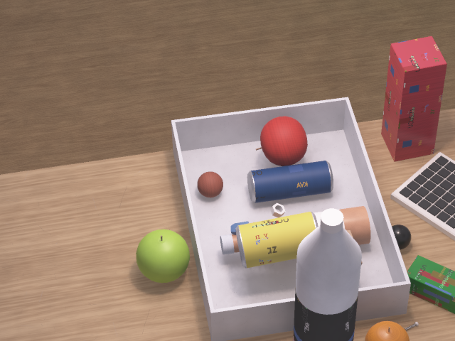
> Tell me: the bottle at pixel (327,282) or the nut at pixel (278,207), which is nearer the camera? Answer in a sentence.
Looking at the bottle at pixel (327,282) and the nut at pixel (278,207), what sits nearer the lens is the bottle.
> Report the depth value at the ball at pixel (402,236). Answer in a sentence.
The ball at pixel (402,236) has a depth from the camera of 2.11 m.
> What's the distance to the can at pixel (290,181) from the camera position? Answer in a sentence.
The can at pixel (290,181) lies at roughly 2.17 m from the camera.
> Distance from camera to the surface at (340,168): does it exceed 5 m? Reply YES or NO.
NO
